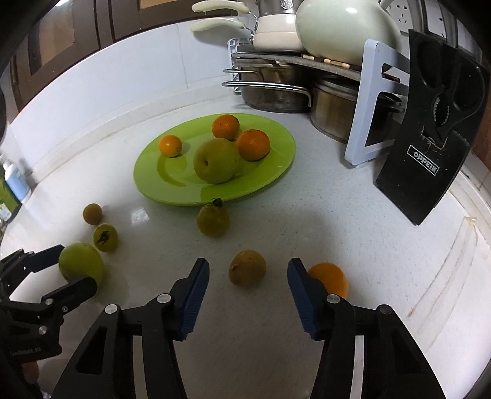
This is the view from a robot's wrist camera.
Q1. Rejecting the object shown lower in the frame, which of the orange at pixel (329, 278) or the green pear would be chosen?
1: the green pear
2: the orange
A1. 1

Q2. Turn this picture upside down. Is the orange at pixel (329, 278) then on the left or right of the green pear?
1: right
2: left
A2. 2

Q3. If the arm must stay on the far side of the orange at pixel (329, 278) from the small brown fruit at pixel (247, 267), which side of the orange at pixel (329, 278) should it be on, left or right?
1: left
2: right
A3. 2

